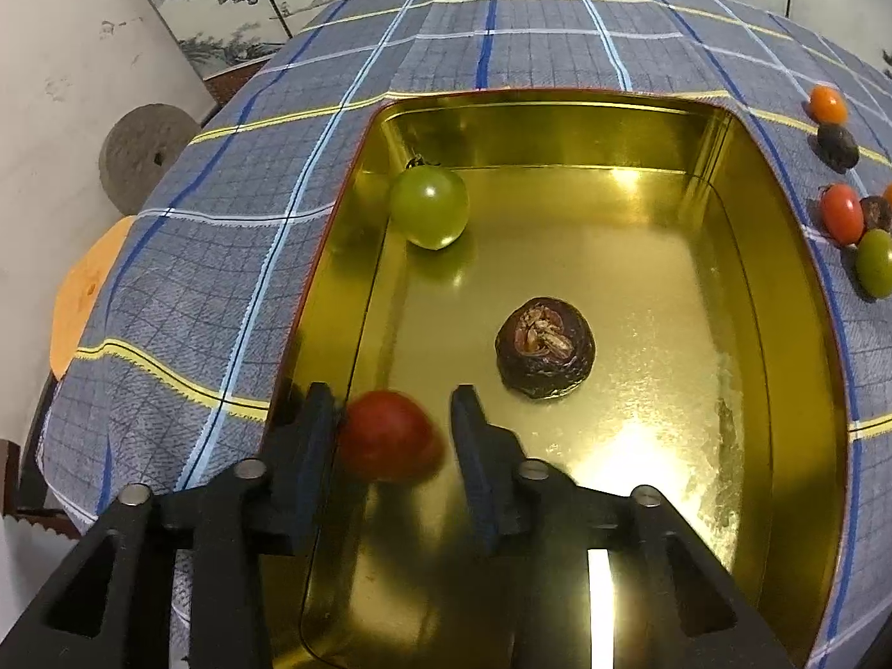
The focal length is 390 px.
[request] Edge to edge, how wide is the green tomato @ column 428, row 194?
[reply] 33 mm
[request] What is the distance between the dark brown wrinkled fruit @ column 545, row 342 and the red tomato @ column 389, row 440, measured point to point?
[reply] 59 mm
